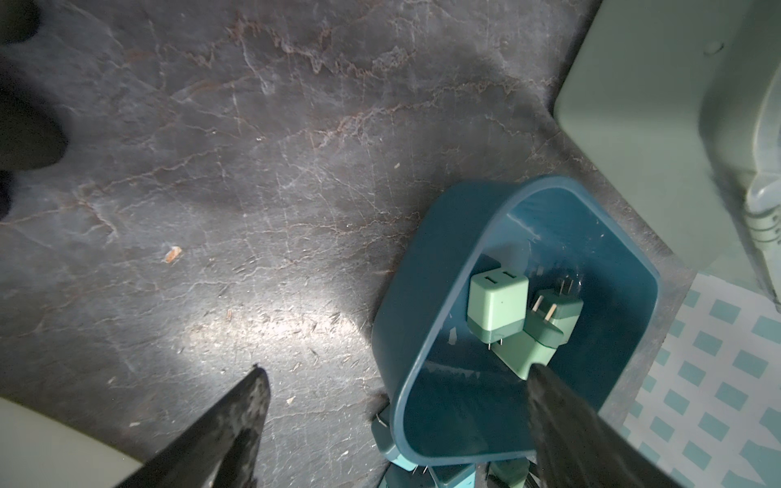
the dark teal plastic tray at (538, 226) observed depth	22 centimetres.
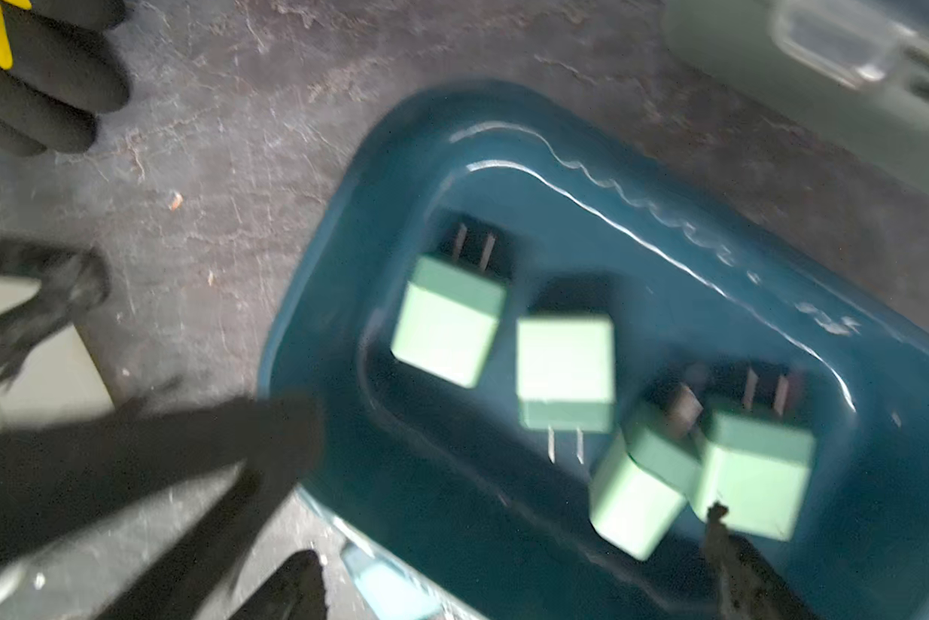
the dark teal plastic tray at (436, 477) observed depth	24 centimetres.
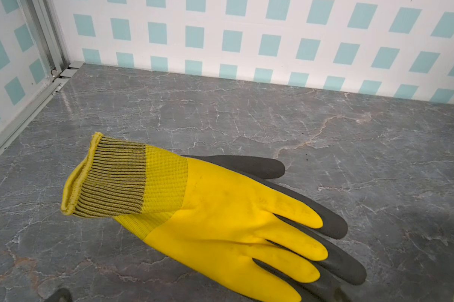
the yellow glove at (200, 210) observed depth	20 centimetres.
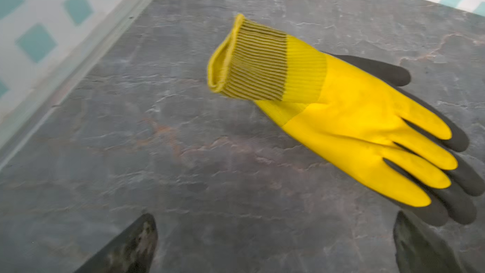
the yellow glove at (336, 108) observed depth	19 centimetres.
